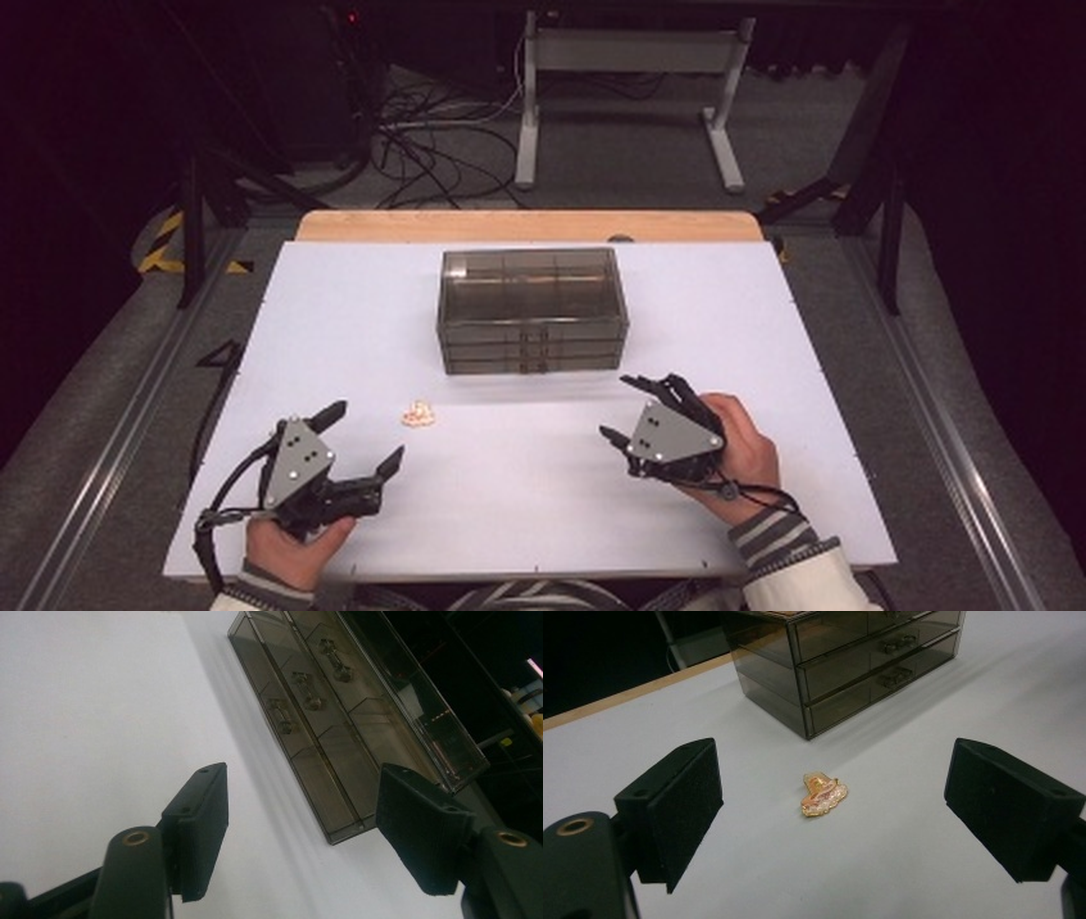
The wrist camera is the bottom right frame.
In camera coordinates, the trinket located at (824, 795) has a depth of 7.9 inches.
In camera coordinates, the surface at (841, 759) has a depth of 9.4 inches.
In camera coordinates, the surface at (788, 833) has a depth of 7.5 inches.
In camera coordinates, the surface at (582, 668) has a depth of 61.2 inches.
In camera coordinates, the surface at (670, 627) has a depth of 70.6 inches.
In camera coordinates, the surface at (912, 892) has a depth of 6.0 inches.
